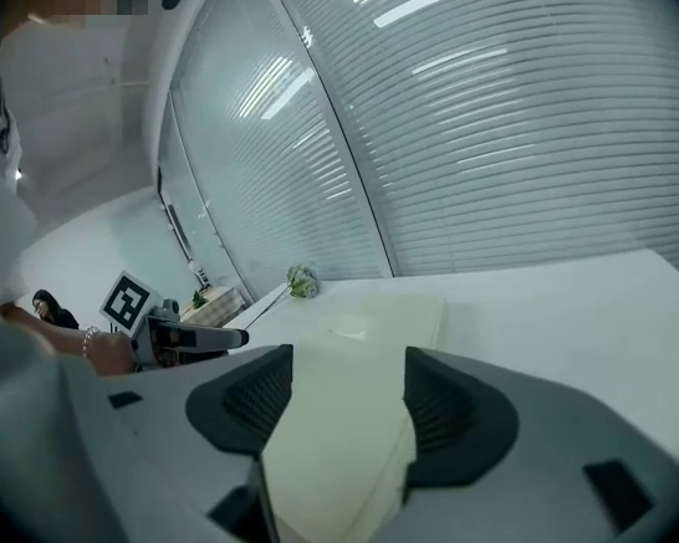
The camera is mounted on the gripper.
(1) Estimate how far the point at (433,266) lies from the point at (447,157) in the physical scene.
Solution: Approximately 260 millimetres.
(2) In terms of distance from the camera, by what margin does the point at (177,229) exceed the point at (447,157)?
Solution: Approximately 1945 millimetres.
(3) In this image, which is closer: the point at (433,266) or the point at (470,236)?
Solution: The point at (470,236).
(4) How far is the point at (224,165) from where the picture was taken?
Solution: Approximately 725 millimetres.
